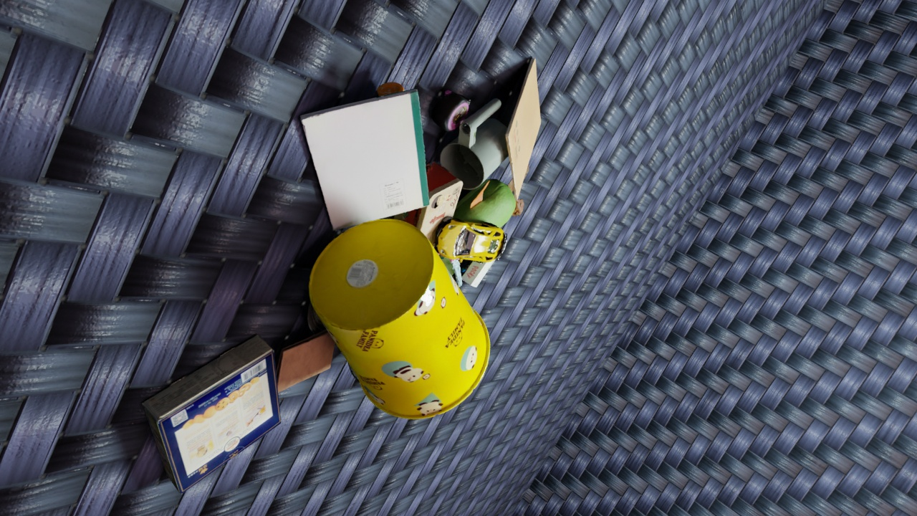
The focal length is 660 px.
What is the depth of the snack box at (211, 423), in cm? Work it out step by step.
Endpoints: (156, 446), (275, 367)
True size: about 20.6 cm
Size in pixels = sqrt((275 - 156)^2 + (446 - 367)^2) = 143 px
Distance = focal length * true size / size in pixels = 660 * 20.6 / 143 = 95.1 cm
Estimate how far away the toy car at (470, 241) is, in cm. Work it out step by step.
Endpoints: (436, 237), (504, 246)
True size: about 11.7 cm
Size in pixels = sqrt((504 - 436)^2 + (246 - 237)^2) = 69 px
Distance = focal length * true size / size in pixels = 660 * 11.7 / 69 = 111.9 cm
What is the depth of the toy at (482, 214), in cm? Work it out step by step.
Endpoints: (508, 184), (446, 265)
True size: about 18.6 cm
Size in pixels = sqrt((508 - 446)^2 + (265 - 184)^2) = 102 px
Distance = focal length * true size / size in pixels = 660 * 18.6 / 102 = 120.4 cm
